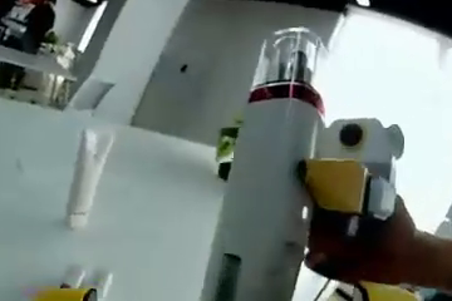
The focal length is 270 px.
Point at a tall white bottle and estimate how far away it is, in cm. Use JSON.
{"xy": [261, 233], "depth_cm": 10.9}
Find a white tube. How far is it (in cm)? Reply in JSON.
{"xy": [96, 143], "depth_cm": 37.9}
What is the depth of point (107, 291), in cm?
32.1
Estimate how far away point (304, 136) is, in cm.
12.1
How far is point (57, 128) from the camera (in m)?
0.780
